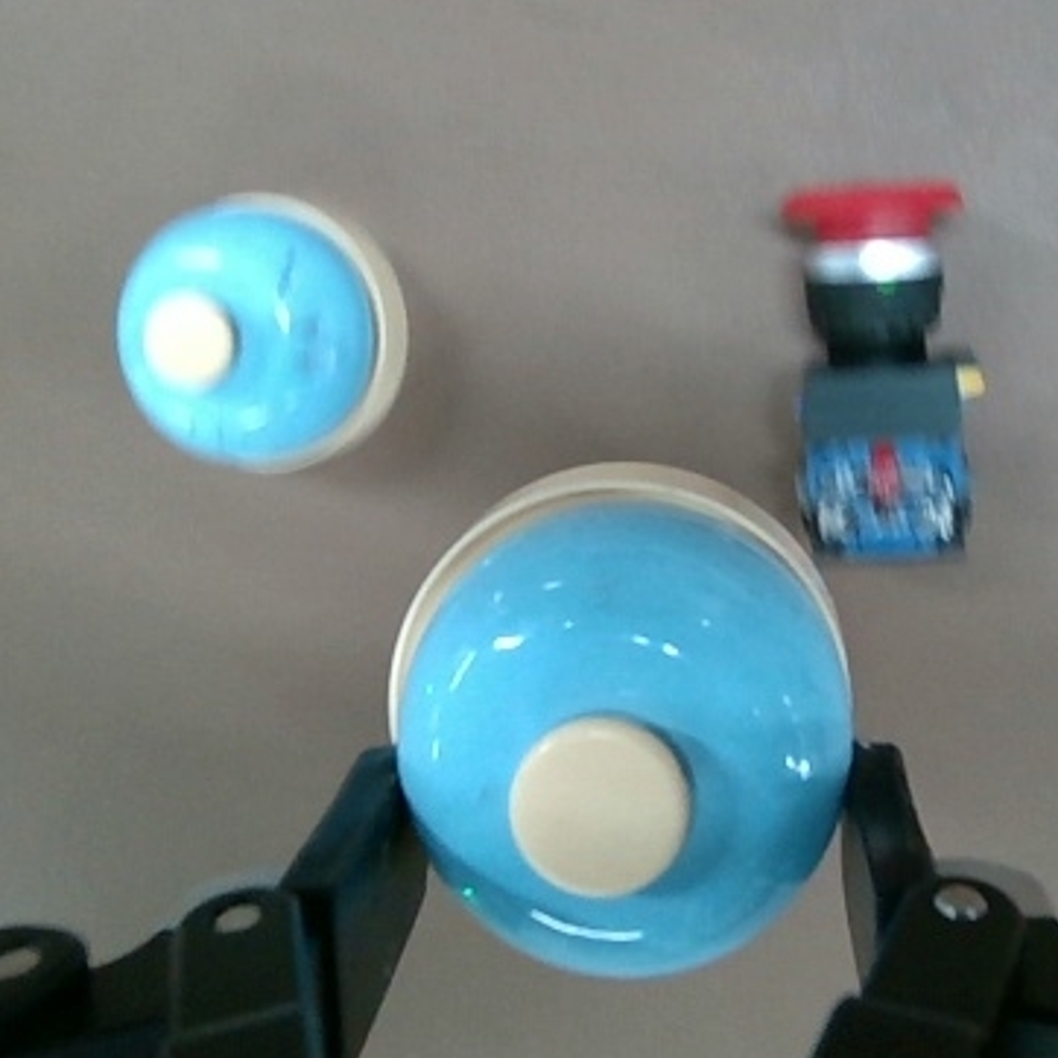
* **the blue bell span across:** 5.6 centimetres
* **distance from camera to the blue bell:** 12.0 centimetres
